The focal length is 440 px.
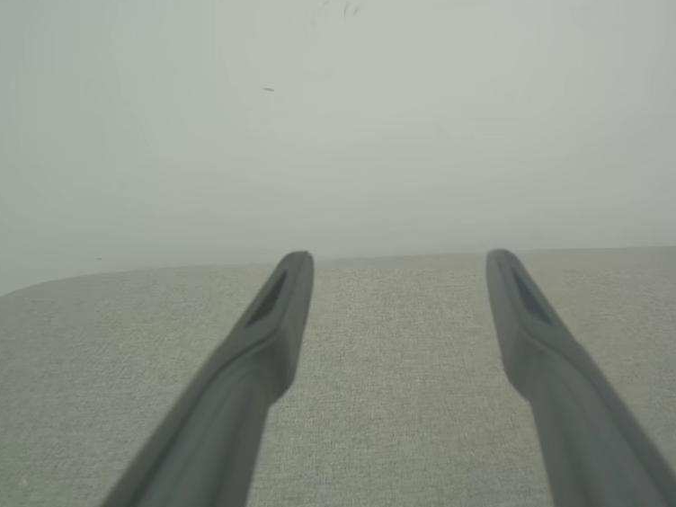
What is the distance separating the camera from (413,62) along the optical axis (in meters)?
0.543

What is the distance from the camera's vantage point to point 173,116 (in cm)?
59.9

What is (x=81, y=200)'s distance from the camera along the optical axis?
2.173 ft

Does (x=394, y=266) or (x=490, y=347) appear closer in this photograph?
(x=490, y=347)

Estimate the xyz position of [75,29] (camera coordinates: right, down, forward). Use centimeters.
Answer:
(-30.9, -26.7, 55.9)

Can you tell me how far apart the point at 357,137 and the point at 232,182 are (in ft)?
0.601

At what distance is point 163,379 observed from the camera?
331mm

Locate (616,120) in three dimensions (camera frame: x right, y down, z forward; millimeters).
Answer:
(386, -188, 553)

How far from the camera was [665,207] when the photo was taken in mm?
606

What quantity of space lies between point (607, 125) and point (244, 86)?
0.493 m

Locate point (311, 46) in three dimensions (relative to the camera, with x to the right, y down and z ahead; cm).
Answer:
(-3.3, -25.7, 54.5)

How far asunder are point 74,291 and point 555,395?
508mm

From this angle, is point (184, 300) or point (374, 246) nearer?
point (184, 300)

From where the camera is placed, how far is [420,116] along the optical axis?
0.572m

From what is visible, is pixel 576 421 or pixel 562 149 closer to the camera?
pixel 576 421

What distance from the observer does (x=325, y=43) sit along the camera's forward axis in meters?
0.542

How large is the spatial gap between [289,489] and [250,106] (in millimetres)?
471

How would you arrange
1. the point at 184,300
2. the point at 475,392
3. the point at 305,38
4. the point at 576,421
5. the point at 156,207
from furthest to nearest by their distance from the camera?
the point at 156,207
the point at 305,38
the point at 184,300
the point at 475,392
the point at 576,421

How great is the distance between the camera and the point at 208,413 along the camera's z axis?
7.0cm

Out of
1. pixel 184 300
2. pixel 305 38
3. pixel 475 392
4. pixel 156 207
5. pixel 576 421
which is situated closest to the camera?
pixel 576 421

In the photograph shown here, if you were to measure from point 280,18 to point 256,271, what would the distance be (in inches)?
12.03

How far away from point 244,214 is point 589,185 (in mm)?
503

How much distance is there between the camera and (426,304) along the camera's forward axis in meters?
0.385
